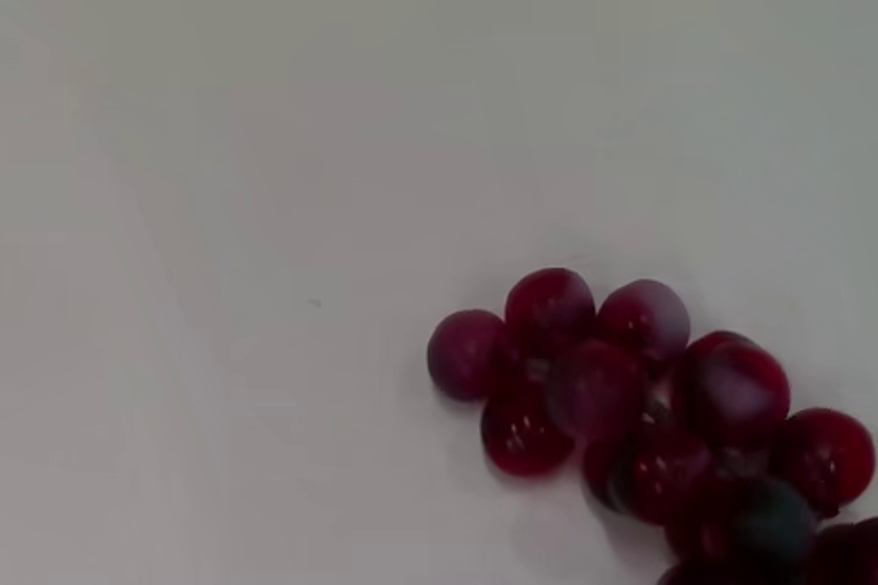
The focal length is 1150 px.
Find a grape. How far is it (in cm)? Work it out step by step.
Position in the image: (645, 316)
Opposite edges: (609, 298), (686, 343)
Span in the image = sqrt((686 - 609)^2 + (343 - 298)^2) = 89 px
True span: about 1.6 cm
Distance from the camera = focal length * true span / span in the image = 1150 * 1.6 / 89 = 20.7 cm
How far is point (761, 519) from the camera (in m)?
0.189
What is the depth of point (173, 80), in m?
0.258
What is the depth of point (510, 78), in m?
0.248
